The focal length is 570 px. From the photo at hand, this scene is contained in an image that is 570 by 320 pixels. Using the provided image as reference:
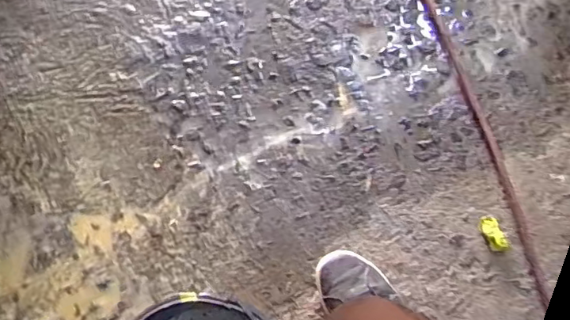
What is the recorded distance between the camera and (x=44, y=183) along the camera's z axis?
3.141ft

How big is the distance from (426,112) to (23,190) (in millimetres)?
704

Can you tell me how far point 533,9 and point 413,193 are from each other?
0.465 m

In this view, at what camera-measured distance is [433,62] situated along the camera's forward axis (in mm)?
1030

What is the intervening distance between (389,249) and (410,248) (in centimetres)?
3.4

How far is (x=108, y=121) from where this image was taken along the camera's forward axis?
988 mm

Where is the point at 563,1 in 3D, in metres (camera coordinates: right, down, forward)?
(0.553, -0.314, 1.131)

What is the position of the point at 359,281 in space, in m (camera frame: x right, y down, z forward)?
(0.111, 0.181, 0.846)

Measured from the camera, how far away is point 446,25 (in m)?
1.057

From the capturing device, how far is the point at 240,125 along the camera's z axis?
3.259 feet

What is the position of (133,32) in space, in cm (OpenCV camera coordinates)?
(-27.7, -23.3, 103.8)

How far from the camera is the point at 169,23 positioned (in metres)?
1.047

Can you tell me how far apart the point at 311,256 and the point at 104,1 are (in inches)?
23.72

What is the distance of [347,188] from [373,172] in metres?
0.055

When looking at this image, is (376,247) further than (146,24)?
No

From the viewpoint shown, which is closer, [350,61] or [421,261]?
[421,261]

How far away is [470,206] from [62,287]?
67.7 centimetres

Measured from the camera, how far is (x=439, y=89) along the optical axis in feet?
3.323

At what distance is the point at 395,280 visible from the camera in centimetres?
90.9

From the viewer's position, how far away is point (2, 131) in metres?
0.990
